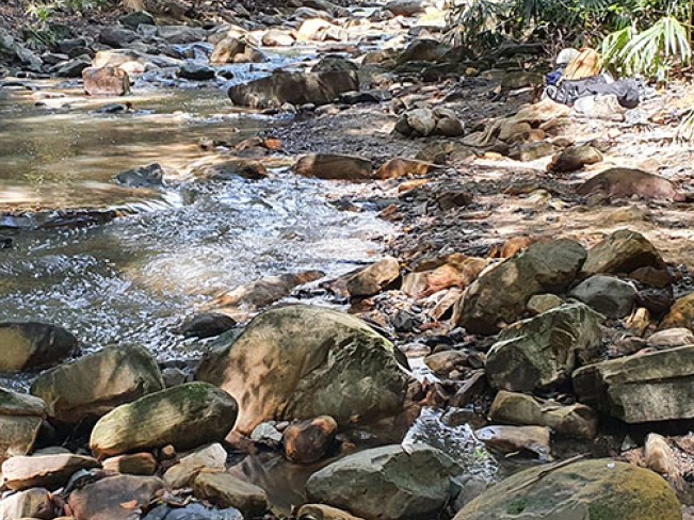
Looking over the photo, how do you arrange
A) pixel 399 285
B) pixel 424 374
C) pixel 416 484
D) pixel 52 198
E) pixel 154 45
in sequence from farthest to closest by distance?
pixel 154 45, pixel 52 198, pixel 399 285, pixel 424 374, pixel 416 484

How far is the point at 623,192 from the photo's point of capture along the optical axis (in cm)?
645

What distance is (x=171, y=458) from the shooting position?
10.6ft

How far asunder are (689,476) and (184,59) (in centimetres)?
1390

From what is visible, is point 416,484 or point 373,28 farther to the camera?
point 373,28

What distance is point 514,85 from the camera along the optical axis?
37.5 feet

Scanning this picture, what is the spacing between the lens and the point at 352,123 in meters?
10.5

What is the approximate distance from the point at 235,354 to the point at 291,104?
8.46m

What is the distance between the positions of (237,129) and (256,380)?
7.02m

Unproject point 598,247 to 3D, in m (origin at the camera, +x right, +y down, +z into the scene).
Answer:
(1.21, -0.06, 4.72)

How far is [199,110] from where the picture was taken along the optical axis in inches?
458

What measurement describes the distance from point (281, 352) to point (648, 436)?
4.46 feet

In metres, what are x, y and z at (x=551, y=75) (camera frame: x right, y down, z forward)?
(2.20, -2.00, 10.54)

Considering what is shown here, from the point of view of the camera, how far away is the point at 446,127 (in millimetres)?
9514

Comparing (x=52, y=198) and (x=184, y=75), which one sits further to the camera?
(x=184, y=75)

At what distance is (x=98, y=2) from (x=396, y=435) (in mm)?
16339

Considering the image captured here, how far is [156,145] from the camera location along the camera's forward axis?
937cm

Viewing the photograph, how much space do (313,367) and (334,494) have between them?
32.8 inches

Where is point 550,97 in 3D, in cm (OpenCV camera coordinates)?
(202, -162, 971)

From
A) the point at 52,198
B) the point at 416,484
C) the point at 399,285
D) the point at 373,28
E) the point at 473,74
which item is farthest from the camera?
the point at 373,28

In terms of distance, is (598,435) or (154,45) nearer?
(598,435)

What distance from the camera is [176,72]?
568 inches

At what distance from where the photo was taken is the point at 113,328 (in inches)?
182
